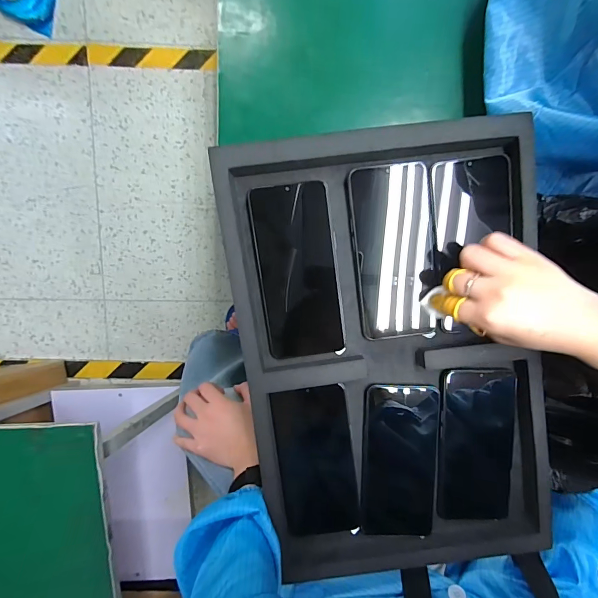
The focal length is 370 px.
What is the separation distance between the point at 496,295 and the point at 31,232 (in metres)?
1.090

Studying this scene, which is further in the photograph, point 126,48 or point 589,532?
point 126,48

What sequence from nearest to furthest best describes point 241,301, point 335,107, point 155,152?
point 241,301 < point 335,107 < point 155,152

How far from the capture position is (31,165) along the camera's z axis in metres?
1.008

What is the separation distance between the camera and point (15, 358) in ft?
3.358

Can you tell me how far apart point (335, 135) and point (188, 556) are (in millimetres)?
422

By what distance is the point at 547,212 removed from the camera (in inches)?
14.25

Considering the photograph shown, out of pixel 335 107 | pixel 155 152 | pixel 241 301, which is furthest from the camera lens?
pixel 155 152

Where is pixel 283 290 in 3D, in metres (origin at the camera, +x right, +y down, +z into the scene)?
(-0.027, -0.012, 0.814)

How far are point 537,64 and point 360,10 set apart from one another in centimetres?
21.6

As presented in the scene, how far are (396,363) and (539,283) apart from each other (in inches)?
6.07

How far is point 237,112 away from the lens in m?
0.464

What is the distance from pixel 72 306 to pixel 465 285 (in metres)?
1.000

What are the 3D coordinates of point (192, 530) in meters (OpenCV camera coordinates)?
(-0.100, 0.224, 0.347)

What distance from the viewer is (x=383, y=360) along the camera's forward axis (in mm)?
374

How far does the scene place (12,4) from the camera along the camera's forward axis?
956 mm

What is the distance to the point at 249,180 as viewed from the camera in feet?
1.241

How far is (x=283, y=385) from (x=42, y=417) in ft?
2.606

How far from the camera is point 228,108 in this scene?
0.467m

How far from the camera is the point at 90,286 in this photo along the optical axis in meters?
1.004

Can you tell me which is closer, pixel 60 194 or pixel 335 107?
pixel 335 107

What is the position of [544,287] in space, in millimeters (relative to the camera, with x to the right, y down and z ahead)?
(193, -8, 272)

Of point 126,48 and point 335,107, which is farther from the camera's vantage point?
point 126,48
